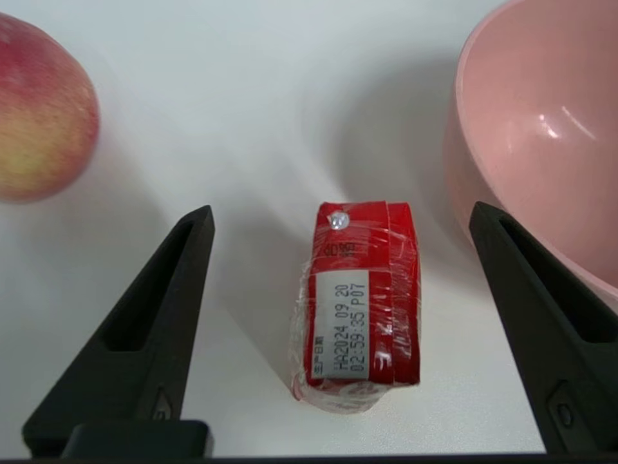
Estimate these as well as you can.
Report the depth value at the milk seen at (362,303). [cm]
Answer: 9.9 cm, roughly.
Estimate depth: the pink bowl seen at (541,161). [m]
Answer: Depth: 0.217 m.
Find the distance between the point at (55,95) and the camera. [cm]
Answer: It's 16.3 cm away.
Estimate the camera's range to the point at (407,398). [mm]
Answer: About 171 mm from the camera.
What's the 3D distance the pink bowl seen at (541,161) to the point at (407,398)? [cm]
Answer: It's about 14.2 cm.
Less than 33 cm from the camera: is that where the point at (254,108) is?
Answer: Yes
